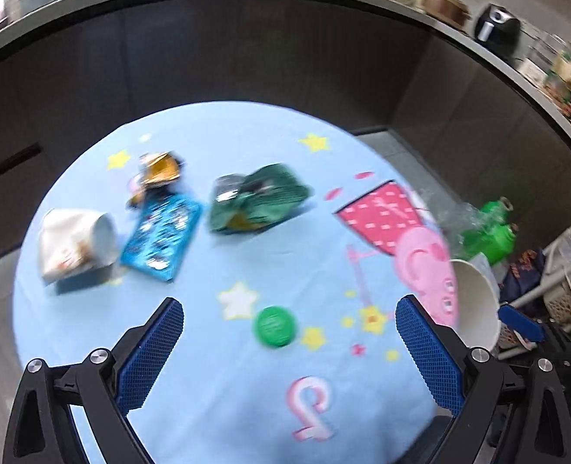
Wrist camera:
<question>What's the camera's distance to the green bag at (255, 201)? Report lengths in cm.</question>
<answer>27.5</answer>
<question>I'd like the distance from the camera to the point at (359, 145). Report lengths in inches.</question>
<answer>16.1</answer>
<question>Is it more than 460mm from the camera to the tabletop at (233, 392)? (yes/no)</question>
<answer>no</answer>
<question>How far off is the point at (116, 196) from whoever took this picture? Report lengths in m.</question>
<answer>0.282</answer>
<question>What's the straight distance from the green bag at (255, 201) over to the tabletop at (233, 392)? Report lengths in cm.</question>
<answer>18.7</answer>
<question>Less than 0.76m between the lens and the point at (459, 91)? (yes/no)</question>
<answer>no</answer>
